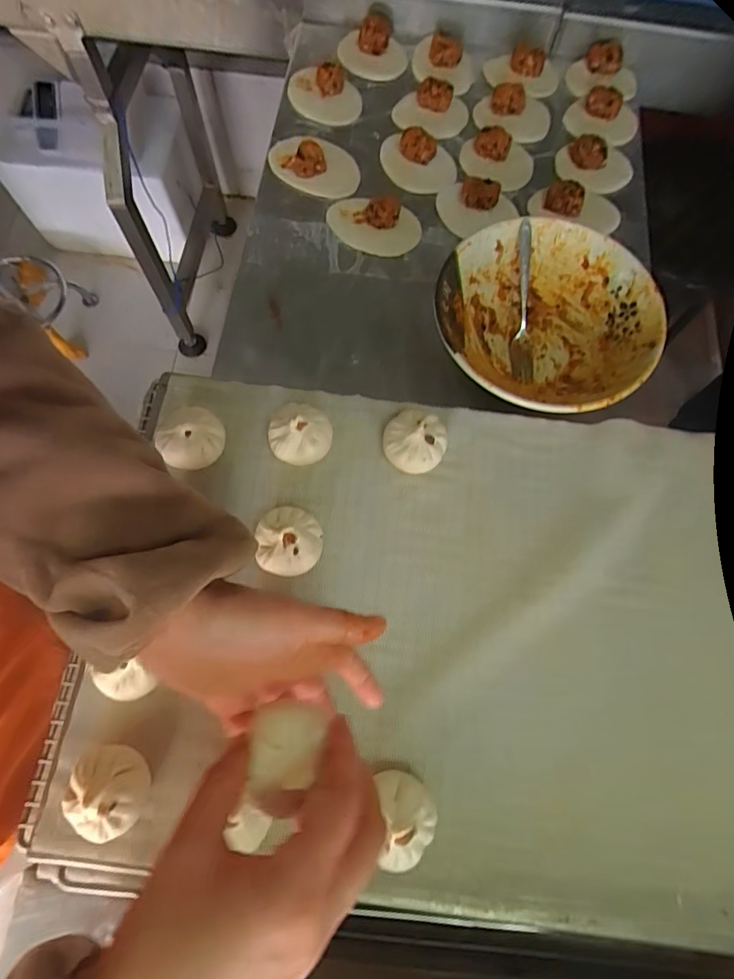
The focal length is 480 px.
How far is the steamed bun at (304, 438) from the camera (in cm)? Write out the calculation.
Edge pixels: (267, 435), (333, 435)
True span ≈ 5.8 cm
Apparent span = 333 - 267 = 66 px
Distance from the camera = focal length × true span / apparent span = 480 × 5.8 / 66 = 42.2 cm
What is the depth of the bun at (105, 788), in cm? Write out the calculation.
Edge pixels: (105, 744), (105, 843)
True span ≈ 6.9 cm
Apparent span = 843 - 744 = 99 px
Distance from the camera = focal length × true span / apparent span = 480 × 6.9 / 99 = 33.5 cm
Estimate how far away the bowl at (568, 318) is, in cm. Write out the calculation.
Edge pixels: (435, 316), (666, 316)
True span ≈ 23.8 cm
Apparent span = 666 - 435 = 231 px
Distance from the camera = focal length × true span / apparent span = 480 × 23.8 / 231 = 49.5 cm
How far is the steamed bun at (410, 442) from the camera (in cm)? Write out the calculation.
Edge pixels: (414, 409), (414, 475)
True span ≈ 5.9 cm
Apparent span = 475 - 409 = 66 px
Distance from the camera = focal length × true span / apparent span = 480 × 5.9 / 66 = 42.9 cm
